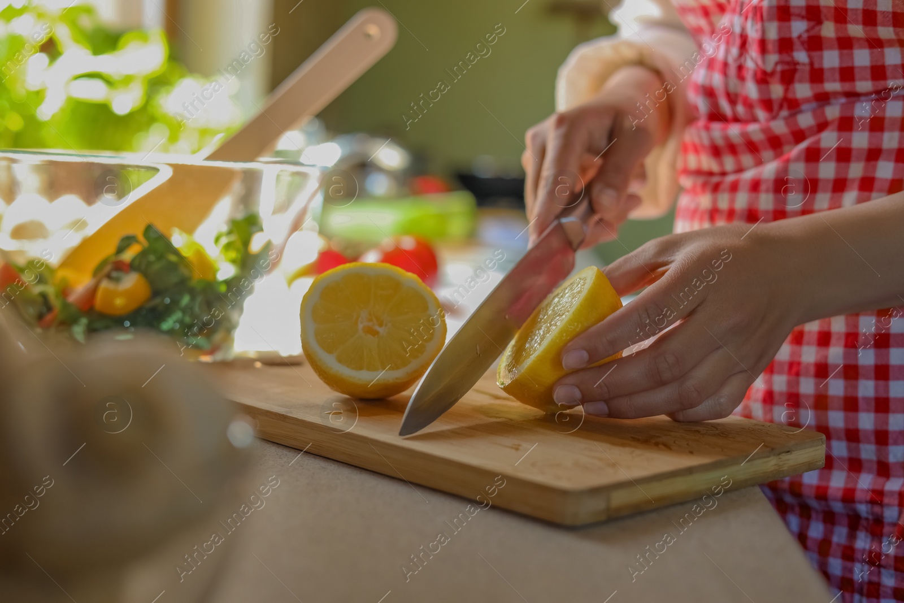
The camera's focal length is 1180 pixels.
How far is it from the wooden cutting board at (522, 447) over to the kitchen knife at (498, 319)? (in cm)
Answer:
9.4
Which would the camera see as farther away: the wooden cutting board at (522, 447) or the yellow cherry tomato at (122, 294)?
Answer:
yellow cherry tomato
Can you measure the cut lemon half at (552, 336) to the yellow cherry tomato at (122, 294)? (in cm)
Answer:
21.4
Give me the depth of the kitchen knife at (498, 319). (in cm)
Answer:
58.3
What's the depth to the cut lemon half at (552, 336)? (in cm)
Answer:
53.6
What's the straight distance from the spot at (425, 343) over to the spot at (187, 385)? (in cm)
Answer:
25.5
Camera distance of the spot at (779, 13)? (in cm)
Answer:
61.1
